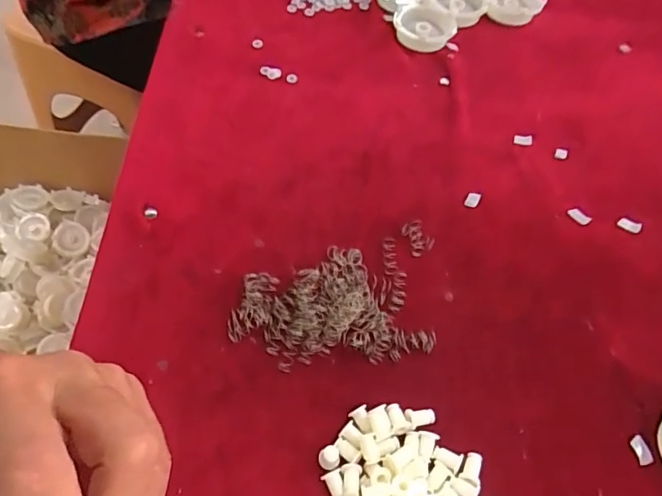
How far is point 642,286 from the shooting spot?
13.94 inches

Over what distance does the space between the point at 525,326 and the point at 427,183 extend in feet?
0.409

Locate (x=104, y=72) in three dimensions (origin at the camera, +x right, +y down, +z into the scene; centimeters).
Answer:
(-34.4, -26.5, 76.9)

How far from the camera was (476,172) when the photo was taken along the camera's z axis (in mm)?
394

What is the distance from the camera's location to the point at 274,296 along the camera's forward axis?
0.314 m

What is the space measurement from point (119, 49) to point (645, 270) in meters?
0.679

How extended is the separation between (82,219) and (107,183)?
86mm

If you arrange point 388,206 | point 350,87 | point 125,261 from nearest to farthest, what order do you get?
point 125,261
point 388,206
point 350,87

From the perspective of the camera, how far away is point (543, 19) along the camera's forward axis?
19.96 inches

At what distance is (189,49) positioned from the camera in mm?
458

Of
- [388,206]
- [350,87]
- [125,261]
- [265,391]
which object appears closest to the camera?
[265,391]

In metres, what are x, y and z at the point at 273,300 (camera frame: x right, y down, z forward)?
(-0.036, 0.033, 0.311)

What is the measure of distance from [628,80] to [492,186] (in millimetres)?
204

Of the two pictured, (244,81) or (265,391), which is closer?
(265,391)

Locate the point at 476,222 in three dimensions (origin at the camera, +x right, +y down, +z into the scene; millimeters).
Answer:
(109, -18, 377)

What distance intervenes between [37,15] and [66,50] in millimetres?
55

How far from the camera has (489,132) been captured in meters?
0.420

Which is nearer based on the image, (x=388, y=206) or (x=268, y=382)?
(x=268, y=382)

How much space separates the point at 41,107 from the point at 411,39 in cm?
79.2

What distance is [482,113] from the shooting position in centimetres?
42.4

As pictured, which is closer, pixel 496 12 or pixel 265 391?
pixel 265 391

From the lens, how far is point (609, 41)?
508 mm

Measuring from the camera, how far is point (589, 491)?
0.896ft
